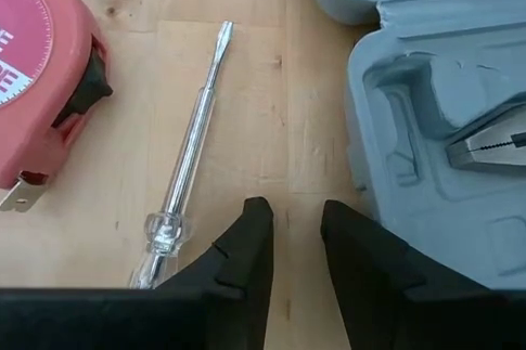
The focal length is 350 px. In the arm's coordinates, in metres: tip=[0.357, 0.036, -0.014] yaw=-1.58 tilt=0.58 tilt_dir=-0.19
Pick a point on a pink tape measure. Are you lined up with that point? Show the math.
Pink tape measure: pixel (13, 47)
Where the gripper would land: (302, 220)
Offset right in the picture ≈ -0.079 m
Offset up in the picture ≈ 0.041 m
Picture right, in the arm's axes = (cos(yaw), sin(yaw)) = (cos(-1.58), sin(-1.58)) = (-0.009, -1.000)
Picture up, in the arm's axes = (-sin(yaw), cos(yaw)) = (1.000, -0.009)
Move = offset right · picture right + offset up · picture up = -0.079 · (-0.009, -1.000) + 0.041 · (1.000, -0.009) = (0.042, 0.079) m
New position = tip + move = (0.357, 0.036) + (0.042, 0.079) = (0.399, 0.115) m
Distance to move = √(0.042² + 0.079²) = 0.089 m
Lined up (within 0.02 m)? 0.089 ≥ 0.02, so no
